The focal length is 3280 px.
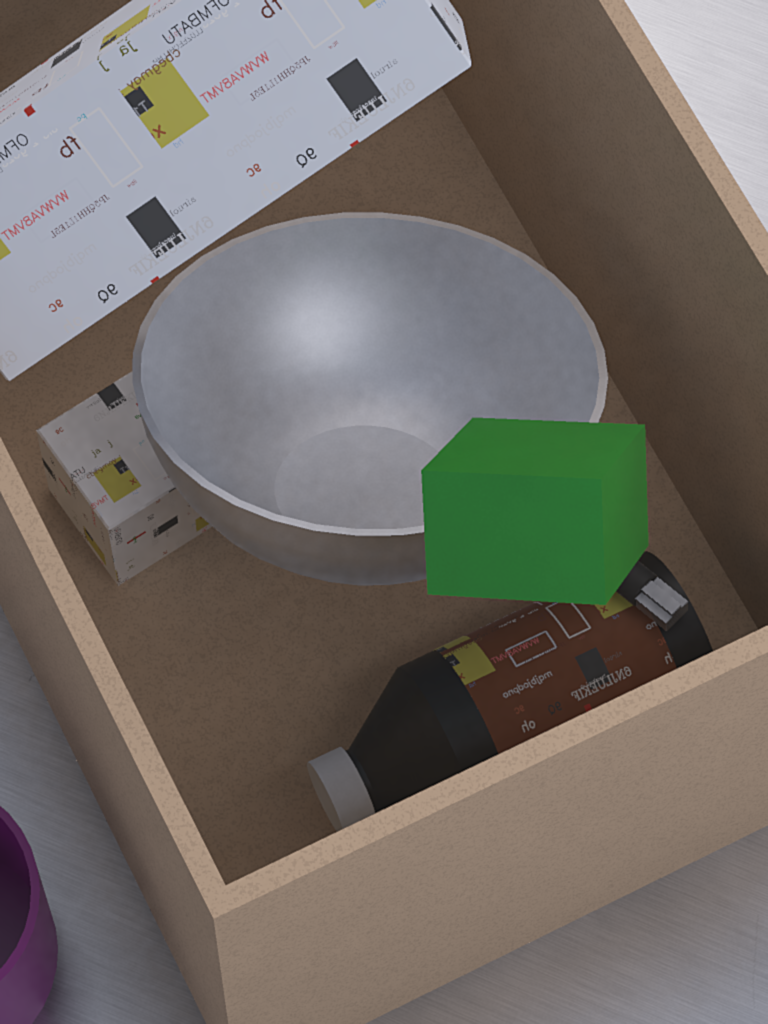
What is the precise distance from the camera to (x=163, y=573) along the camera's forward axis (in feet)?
4.101

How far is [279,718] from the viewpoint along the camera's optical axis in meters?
1.228

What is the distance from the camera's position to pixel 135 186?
41.81 inches

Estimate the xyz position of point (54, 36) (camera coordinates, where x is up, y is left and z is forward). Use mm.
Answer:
(180, 125, 1240)

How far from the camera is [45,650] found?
1135mm

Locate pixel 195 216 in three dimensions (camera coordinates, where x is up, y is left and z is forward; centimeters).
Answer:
(9.6, 6.1, 106.6)

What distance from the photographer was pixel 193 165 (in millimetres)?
1060

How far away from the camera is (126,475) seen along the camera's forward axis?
1.204 metres

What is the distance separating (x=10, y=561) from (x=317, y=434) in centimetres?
14.8

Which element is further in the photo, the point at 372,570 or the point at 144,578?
the point at 144,578

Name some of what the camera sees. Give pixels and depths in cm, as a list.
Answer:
- bowl (350, 380): 121.8 cm

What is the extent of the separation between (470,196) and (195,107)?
0.277m

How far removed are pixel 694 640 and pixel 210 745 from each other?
18.7 centimetres

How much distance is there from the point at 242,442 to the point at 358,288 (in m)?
0.074

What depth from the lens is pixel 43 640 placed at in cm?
112.4

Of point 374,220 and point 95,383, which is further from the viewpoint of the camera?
point 95,383

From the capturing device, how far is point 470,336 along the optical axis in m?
1.210

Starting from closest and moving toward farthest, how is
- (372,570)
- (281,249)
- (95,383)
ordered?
(372,570) → (281,249) → (95,383)
